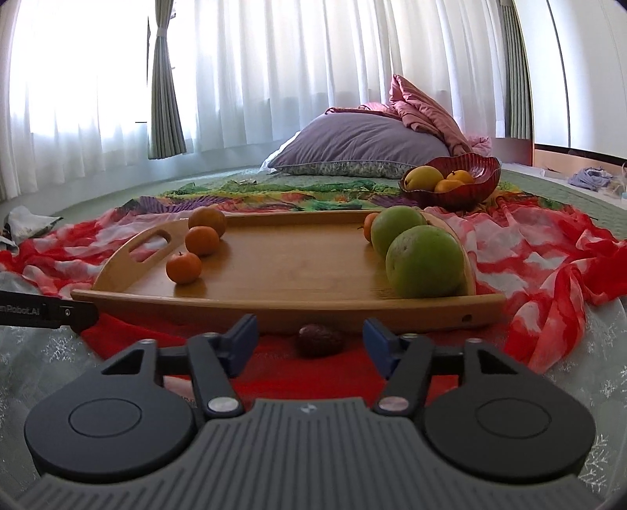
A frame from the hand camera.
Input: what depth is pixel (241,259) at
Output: It's roughly 31.5 centimetres from the lens.
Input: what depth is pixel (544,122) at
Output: It's roughly 106.8 centimetres from the lens.
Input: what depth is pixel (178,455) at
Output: It's roughly 4.1 centimetres from the lens.
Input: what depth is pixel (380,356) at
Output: It's roughly 9.6 centimetres from the lens.
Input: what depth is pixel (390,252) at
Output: It's roughly 20.7 centimetres from the lens.
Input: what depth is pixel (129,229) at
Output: It's roughly 46.7 centimetres from the lens.
